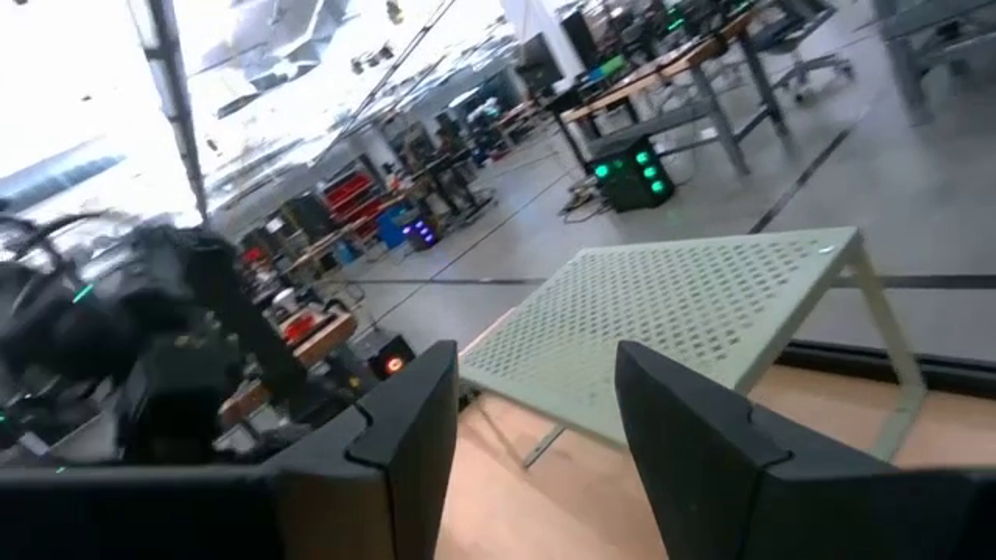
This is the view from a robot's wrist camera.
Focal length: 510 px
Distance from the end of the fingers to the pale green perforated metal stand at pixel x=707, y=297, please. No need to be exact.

32 cm.

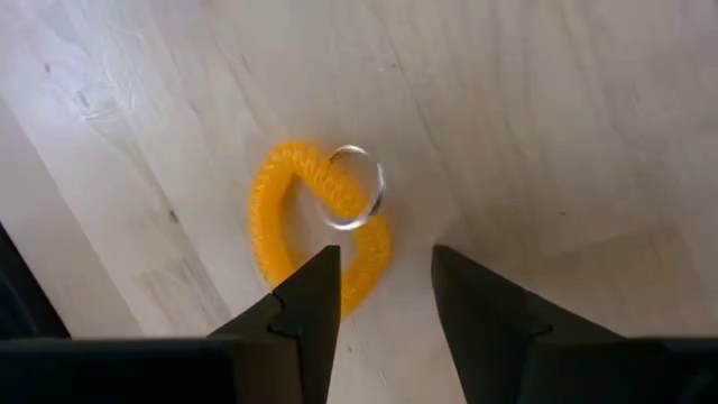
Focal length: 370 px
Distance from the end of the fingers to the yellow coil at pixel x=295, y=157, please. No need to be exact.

4 cm.

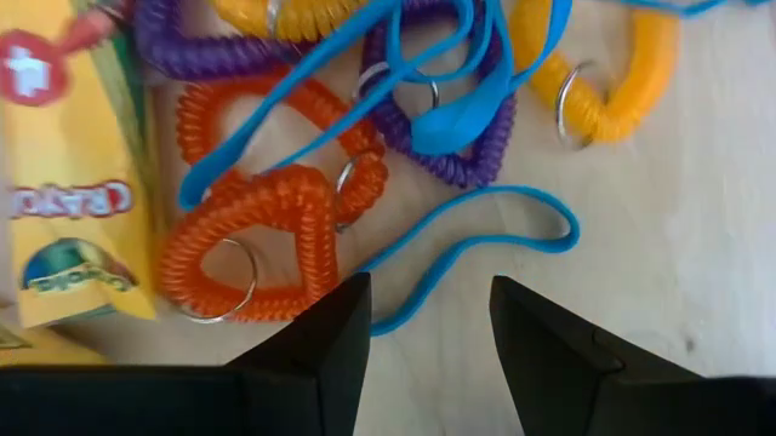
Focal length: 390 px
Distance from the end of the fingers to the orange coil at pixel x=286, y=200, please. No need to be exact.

5 cm.

